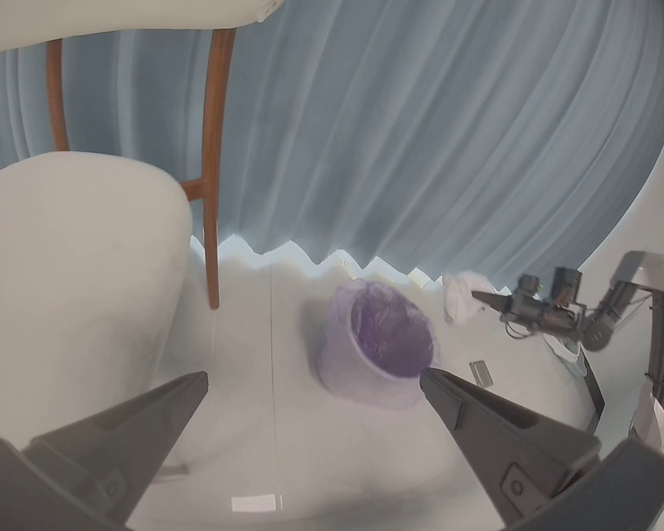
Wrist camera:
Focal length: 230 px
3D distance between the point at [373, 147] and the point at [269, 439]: 75 cm
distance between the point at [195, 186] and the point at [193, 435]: 51 cm
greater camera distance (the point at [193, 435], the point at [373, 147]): The point at [373, 147]
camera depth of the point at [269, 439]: 44 cm
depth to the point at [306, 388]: 55 cm
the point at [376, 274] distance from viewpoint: 97 cm
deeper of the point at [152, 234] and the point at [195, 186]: The point at [195, 186]
